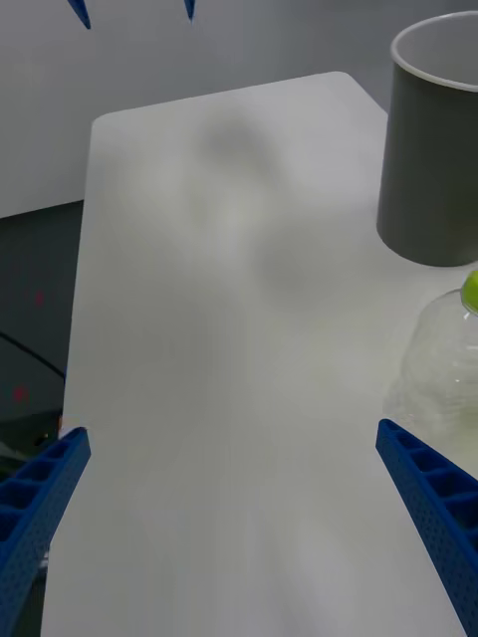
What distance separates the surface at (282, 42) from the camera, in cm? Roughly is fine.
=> From the lens, the surface at (282, 42) is about 162 cm away.
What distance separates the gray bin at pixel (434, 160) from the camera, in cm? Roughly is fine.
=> From the lens, the gray bin at pixel (434, 160) is about 41 cm away.
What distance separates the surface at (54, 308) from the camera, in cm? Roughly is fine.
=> From the lens, the surface at (54, 308) is about 155 cm away.
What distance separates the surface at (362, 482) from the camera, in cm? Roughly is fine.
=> From the lens, the surface at (362, 482) is about 37 cm away.
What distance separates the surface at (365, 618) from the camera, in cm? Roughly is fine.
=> From the lens, the surface at (365, 618) is about 30 cm away.
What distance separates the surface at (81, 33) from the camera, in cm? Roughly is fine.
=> From the lens, the surface at (81, 33) is about 143 cm away.
